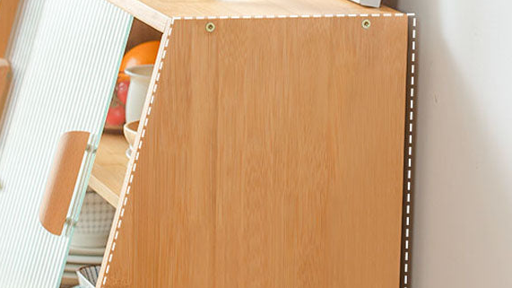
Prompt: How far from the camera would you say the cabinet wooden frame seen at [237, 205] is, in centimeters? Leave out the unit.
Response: 174.9

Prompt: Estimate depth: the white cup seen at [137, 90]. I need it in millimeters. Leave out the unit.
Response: 1964

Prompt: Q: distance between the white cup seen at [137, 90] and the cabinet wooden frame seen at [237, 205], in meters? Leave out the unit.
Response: 0.263

